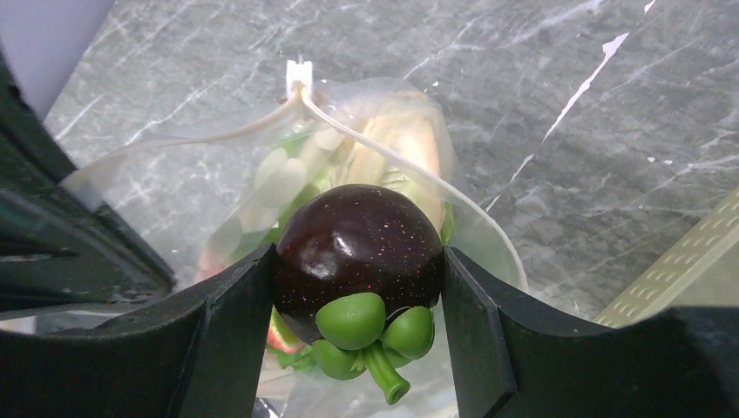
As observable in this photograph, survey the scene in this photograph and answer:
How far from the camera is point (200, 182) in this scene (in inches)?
15.56

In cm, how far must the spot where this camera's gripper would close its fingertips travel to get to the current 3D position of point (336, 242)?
3.5

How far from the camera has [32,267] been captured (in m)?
0.120

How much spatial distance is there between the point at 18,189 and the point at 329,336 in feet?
0.314

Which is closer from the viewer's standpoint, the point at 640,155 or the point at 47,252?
the point at 47,252

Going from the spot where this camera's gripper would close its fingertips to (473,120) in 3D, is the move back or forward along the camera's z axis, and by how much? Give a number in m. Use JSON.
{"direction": "forward", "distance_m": 0.165}

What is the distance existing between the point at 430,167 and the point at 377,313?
0.076 meters

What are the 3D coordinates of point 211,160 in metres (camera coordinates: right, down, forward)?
(-0.172, -0.049, 0.393)

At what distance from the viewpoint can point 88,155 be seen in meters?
0.450

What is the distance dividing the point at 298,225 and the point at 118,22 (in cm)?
49.5

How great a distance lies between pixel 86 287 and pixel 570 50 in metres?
0.340

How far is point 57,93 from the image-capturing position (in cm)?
48.7

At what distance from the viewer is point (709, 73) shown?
26.7cm

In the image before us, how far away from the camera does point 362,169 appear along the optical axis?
0.167 m

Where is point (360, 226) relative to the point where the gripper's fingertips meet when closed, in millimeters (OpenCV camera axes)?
(1, -13, -31)

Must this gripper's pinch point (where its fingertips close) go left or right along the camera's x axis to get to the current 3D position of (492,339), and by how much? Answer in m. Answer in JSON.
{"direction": "right", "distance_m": 0.031}

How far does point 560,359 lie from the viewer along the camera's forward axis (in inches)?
2.06

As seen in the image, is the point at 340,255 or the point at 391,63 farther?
the point at 391,63

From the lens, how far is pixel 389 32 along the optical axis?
344 millimetres

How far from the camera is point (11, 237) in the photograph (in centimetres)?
11.3

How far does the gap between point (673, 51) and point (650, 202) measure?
11.3 centimetres

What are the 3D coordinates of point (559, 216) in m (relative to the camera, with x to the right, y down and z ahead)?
(0.140, 0.007, 0.288)

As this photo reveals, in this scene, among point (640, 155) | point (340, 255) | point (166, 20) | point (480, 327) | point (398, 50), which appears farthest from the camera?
point (166, 20)

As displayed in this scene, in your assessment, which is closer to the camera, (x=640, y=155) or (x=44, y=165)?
(x=44, y=165)

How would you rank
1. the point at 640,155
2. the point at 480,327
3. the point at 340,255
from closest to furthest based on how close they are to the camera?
the point at 480,327
the point at 340,255
the point at 640,155

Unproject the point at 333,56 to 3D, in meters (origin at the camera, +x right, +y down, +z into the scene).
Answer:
(-0.041, -0.144, 0.360)

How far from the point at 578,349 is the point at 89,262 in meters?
0.145
